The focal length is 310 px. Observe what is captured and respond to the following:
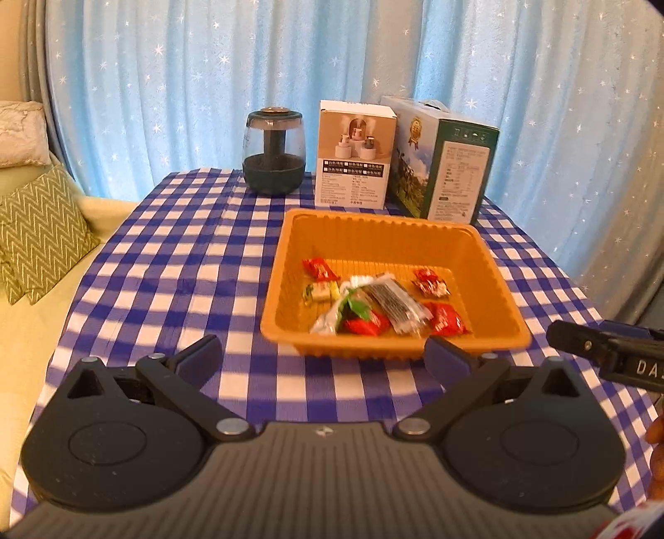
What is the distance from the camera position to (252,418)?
25.1 centimetres

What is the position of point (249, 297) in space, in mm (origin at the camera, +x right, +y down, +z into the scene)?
(-90, 43, 370)

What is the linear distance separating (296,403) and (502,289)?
0.857 feet

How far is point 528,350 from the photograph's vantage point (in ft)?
1.062

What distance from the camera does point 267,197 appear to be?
58.8 centimetres

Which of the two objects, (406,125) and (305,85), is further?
(305,85)

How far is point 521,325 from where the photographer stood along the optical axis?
276 millimetres

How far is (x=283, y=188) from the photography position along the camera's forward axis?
584mm

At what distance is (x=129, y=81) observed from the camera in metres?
0.761

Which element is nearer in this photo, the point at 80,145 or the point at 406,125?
the point at 406,125

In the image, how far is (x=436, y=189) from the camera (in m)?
0.479

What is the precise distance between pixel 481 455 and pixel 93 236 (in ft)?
4.211

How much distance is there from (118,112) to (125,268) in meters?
0.839

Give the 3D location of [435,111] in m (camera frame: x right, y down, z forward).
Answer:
(0.191, -0.258, 0.460)

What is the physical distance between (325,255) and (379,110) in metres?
0.288

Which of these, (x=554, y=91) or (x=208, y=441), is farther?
(x=554, y=91)

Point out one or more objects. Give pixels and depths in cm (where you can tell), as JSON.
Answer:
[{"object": "white product box", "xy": [355, 156], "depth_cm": 52.1}, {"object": "dark glass jar", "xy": [274, 154]}, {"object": "orange plastic tray", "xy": [390, 232], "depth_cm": 41.3}, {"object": "green carton", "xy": [440, 162], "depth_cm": 45.0}]

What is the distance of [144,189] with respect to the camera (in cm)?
100.7
